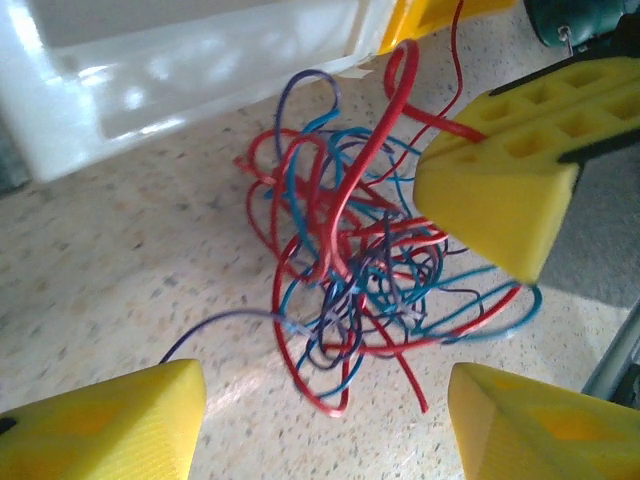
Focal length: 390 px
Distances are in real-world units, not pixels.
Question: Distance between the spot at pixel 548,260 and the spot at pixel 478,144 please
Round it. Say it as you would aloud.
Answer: Three centimetres

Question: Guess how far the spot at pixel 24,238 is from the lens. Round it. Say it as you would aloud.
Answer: Eleven centimetres

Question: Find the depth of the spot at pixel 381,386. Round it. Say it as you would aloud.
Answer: Twenty centimetres

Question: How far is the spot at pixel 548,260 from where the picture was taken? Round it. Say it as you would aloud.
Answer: Ten centimetres

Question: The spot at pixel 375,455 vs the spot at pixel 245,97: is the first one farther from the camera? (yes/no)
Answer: Yes

